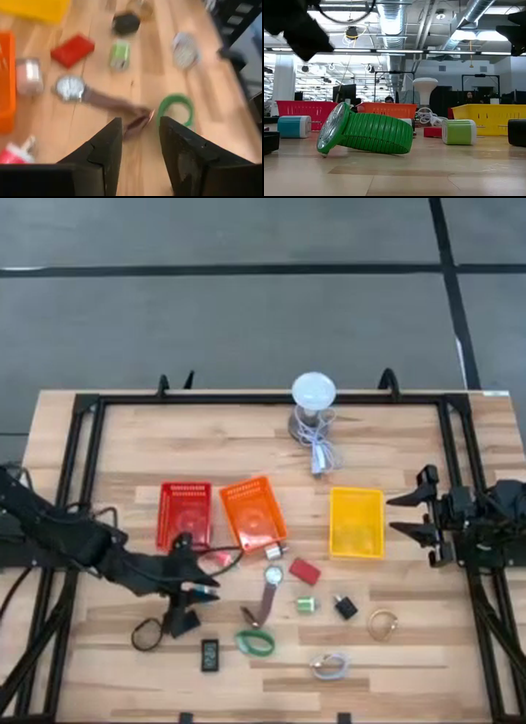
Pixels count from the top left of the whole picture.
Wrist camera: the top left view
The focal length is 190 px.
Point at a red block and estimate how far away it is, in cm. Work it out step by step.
Pixel: (73, 49)
Edges: (65, 40), (80, 60)
Apparent size = √((80 - 65)² + (60 - 40)²) = 25 px
True size ≈ 3.9 cm
Distance = focal length · true size / apparent size = 190 · 3.9 / 25 = 29.6 cm
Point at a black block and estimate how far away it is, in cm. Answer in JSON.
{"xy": [126, 23], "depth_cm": 32.4}
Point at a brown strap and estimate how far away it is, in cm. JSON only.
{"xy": [70, 88], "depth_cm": 25.3}
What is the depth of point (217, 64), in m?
0.36
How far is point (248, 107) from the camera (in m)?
0.31
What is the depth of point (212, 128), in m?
0.28
